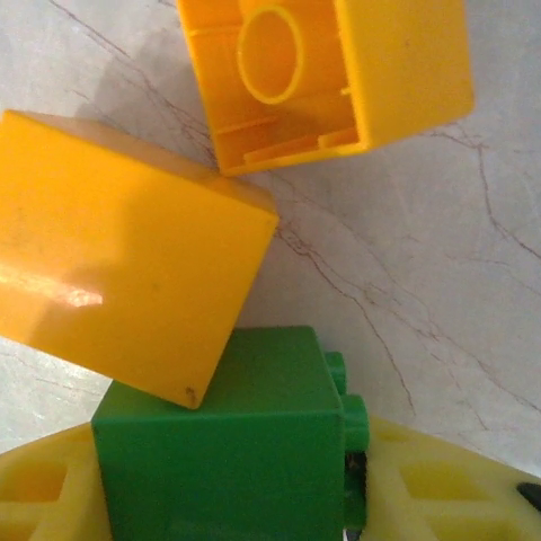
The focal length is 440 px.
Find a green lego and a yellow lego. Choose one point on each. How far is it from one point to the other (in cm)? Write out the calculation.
Green lego: pixel (250, 467), depth: about 6.8 cm
Yellow lego: pixel (111, 256), depth: about 6.2 cm
Offset in the image plane: about 3.8 cm
Depth offset = 6.8 - 6.2 = 0.6 cm
Straight-line distance = sqrt(offset in the image plane^2 + depth offset^2) = sqrt(3.8^2 + 0.6^2) = 3.8 cm
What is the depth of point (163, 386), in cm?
6.7
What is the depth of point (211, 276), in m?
0.062
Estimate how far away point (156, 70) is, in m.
0.082
